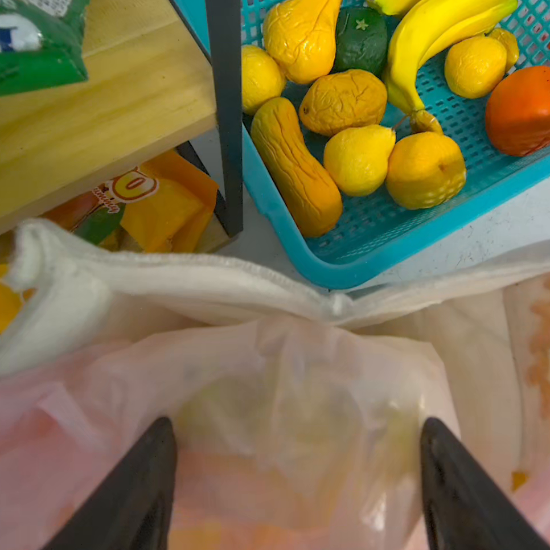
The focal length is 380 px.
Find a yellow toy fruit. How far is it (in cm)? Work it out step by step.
Location: (358, 150)
Endpoints: (324, 150), (387, 166)
Apparent size = sqrt((387 - 324)^2 + (166 - 150)^2) = 65 px
Actual size: about 5.4 cm
Depth = focal length * actual size / apparent size = 380 * 5.4 / 65 = 31.6 cm
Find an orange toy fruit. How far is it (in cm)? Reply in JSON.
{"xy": [533, 100], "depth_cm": 34.2}
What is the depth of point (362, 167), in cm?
31.7
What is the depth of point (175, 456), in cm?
9.2
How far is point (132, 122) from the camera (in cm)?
16.9
